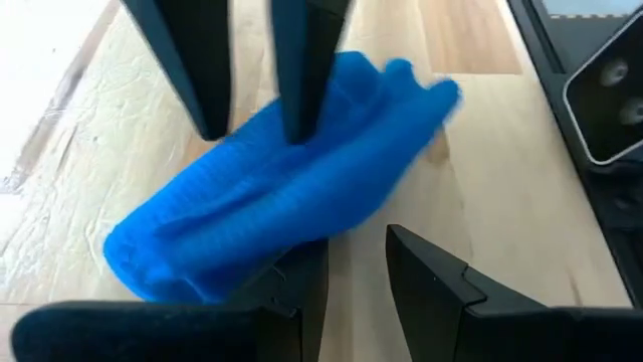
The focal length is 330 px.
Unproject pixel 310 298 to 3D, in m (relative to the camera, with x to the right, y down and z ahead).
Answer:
(-0.003, 0.023, 0.066)

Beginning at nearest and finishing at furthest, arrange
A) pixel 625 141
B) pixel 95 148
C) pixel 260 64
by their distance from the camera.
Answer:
pixel 625 141
pixel 95 148
pixel 260 64

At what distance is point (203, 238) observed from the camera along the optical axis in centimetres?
8.8

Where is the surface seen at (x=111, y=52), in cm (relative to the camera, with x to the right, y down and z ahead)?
(-11.5, -7.1, 17.5)

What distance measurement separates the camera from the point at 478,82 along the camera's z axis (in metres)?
0.166

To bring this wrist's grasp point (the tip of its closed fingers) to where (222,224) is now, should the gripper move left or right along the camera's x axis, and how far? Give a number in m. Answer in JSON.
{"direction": "left", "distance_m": 0.038}

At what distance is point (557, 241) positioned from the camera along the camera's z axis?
12.7 cm

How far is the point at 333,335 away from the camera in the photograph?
11.1 centimetres

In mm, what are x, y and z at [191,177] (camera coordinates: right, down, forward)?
(-39, -2, 96)

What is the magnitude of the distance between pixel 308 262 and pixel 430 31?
0.164m

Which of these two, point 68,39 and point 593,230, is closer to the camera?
point 593,230

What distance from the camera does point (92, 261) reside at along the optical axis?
12.2 cm

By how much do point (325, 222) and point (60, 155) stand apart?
13.0 cm

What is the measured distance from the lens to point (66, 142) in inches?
5.79

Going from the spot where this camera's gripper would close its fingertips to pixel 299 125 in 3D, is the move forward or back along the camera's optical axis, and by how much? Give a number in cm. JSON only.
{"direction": "back", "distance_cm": 1.9}

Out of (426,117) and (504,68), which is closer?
(426,117)

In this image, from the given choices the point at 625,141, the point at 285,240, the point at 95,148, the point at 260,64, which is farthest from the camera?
the point at 260,64

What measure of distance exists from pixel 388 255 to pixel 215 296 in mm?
51

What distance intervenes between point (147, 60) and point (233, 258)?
0.140m

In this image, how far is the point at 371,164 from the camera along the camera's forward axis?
3.79 inches

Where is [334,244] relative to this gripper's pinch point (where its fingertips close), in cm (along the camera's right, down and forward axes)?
(-0.6, 0.5, 1.7)

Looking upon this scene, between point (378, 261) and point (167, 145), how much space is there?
106mm

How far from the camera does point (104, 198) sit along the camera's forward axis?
134mm

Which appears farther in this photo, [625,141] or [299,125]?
[625,141]

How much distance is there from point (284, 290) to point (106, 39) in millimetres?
191

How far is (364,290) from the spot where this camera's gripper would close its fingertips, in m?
0.022

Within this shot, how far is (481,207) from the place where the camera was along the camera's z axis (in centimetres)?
13.4
